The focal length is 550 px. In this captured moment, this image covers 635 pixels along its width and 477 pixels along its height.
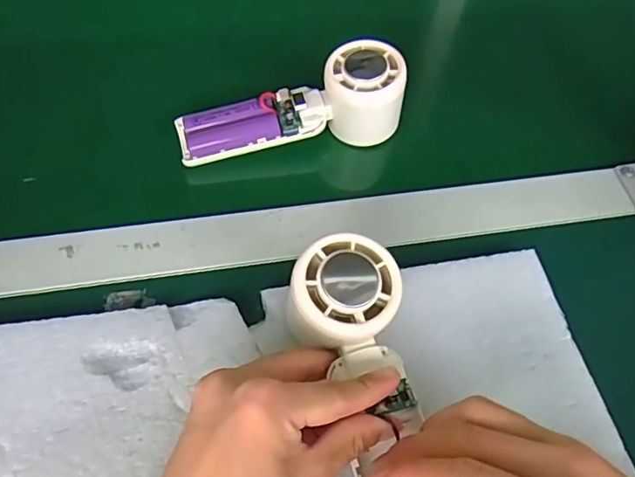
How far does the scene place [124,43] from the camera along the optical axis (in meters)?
0.660

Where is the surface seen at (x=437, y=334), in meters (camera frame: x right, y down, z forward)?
(0.070, 0.056, 0.328)

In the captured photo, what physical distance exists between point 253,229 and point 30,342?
15.0 cm

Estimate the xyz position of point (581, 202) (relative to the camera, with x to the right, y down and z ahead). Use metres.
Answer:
(0.187, -0.026, 0.401)

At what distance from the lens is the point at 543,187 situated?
15.81 inches

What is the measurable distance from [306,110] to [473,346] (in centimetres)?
19.5

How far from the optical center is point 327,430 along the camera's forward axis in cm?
24.9

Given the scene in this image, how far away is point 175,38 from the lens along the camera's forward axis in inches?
26.91

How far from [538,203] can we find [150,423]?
0.964 ft

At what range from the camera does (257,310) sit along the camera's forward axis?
1.100ft

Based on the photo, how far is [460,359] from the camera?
0.322 metres

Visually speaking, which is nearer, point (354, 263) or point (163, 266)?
point (354, 263)

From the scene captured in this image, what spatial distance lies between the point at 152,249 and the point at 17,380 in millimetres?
108

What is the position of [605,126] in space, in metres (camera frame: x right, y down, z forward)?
(0.343, -0.133, 0.673)

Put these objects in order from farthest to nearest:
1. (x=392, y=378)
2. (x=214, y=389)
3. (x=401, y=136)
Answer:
(x=401, y=136), (x=392, y=378), (x=214, y=389)

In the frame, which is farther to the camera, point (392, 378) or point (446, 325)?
point (446, 325)

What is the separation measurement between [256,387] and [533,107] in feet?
2.064

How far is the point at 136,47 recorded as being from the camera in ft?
2.187

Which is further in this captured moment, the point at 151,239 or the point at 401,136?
the point at 401,136

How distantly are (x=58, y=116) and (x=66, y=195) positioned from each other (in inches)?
3.55

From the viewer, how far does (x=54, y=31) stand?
61.7cm

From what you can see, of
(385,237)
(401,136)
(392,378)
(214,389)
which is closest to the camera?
(214,389)

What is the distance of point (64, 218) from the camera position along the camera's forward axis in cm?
60.2
